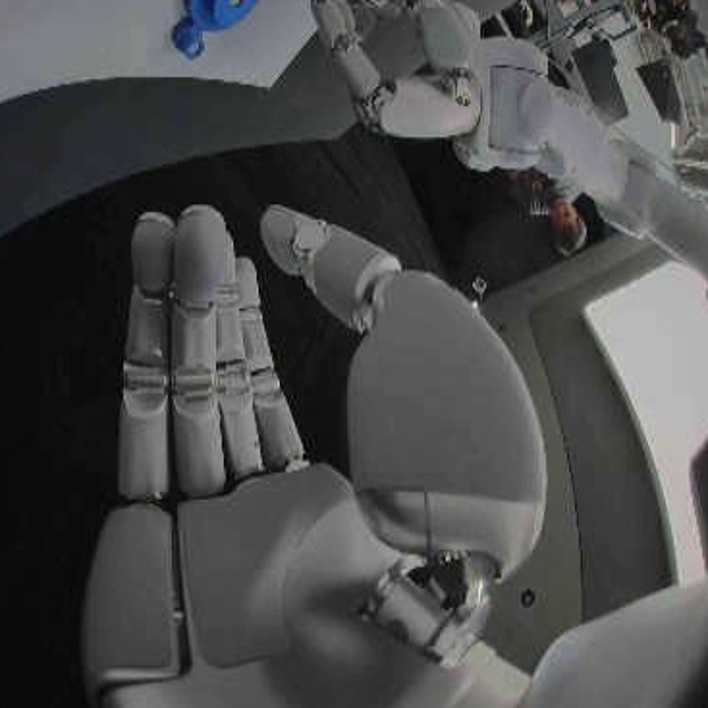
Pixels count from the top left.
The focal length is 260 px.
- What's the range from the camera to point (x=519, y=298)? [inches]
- It's roughly 92.8 inches from the lens.
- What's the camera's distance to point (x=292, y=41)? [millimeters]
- Maybe 196 millimeters.
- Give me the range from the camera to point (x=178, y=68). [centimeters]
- It's roughly 12.7 centimeters from the lens.
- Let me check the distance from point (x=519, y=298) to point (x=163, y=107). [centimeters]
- My estimate is 290.5 centimeters.
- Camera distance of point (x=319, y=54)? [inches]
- The depth is 10.0 inches.
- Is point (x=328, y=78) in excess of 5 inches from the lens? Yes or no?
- Yes
